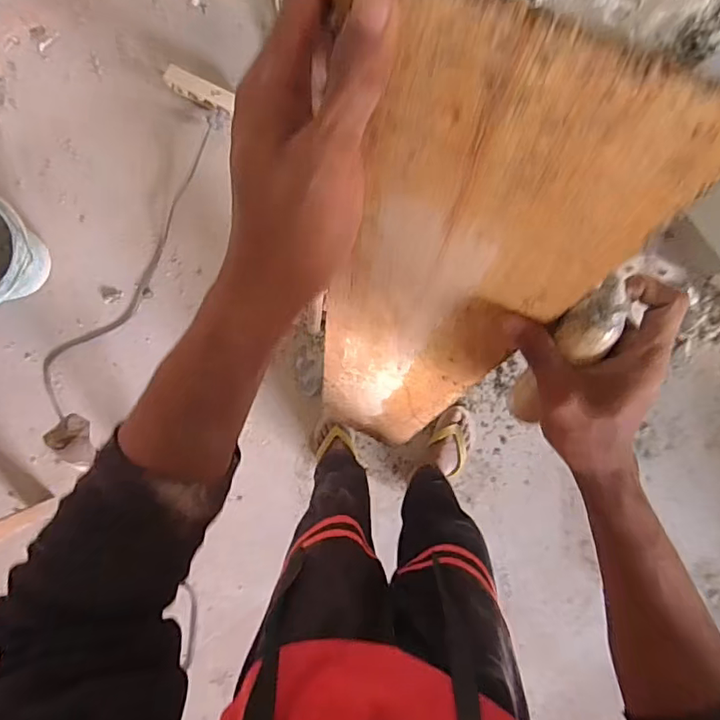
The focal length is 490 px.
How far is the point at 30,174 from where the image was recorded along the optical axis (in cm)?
122.3

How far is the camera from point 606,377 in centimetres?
27.3

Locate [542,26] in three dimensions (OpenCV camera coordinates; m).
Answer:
(0.055, -0.101, 0.136)

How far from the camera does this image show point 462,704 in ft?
1.64

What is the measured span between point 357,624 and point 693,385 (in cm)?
106.5

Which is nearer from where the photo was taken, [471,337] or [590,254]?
[590,254]

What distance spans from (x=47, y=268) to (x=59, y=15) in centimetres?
64.3

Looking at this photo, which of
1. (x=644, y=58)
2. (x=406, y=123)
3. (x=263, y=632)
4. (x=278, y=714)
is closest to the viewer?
(x=644, y=58)

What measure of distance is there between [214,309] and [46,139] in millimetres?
1345

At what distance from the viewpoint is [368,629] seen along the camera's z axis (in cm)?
59.4

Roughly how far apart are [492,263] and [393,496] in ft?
3.56

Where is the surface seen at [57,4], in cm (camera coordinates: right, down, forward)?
(-75.6, -89.6, 118.8)

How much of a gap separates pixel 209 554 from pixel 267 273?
1254 millimetres

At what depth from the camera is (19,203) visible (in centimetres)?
123.9

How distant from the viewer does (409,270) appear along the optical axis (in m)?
0.30

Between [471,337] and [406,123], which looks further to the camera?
[471,337]

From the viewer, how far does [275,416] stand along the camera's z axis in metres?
1.26

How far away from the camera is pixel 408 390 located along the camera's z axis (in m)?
0.54

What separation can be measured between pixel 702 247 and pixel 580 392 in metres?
1.16

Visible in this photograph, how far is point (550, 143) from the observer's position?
172 mm

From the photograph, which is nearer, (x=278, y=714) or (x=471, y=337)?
(x=471, y=337)

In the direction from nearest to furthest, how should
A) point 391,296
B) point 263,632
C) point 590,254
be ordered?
point 590,254, point 391,296, point 263,632

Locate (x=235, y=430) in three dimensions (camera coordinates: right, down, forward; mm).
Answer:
(-59, 32, 244)
